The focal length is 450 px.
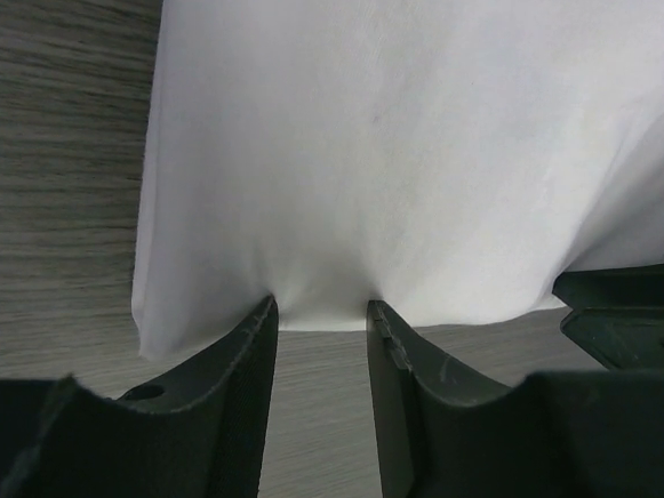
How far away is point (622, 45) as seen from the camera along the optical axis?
14.3cm

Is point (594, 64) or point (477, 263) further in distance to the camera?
point (477, 263)

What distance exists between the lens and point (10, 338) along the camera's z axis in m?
0.118

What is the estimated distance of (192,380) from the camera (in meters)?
0.080

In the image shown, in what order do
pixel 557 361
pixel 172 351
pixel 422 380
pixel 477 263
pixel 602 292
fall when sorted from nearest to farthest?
pixel 422 380 < pixel 172 351 < pixel 477 263 < pixel 602 292 < pixel 557 361

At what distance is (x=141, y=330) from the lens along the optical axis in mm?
132

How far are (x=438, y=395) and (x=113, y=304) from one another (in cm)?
9.7

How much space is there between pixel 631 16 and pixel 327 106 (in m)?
0.103

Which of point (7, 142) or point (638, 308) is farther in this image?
point (638, 308)

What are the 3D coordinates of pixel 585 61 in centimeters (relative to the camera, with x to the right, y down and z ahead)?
(8.1, -6.0, 14.1)

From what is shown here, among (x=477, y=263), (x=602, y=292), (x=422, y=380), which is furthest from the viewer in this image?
(x=602, y=292)

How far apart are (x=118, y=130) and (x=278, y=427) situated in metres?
0.142

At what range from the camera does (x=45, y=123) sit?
95 mm

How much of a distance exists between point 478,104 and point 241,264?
0.086 m

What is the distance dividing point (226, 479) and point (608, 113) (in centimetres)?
16.5

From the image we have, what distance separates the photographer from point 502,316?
200 mm

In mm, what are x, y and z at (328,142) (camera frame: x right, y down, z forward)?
(-1, -29, 124)

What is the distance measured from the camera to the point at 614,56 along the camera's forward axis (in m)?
0.144

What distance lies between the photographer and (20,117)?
0.304 ft

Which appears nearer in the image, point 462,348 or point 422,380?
point 422,380

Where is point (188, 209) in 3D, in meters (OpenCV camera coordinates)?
(-0.038, -0.010, 0.117)

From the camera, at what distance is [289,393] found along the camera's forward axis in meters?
0.185

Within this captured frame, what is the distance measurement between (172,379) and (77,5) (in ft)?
0.245
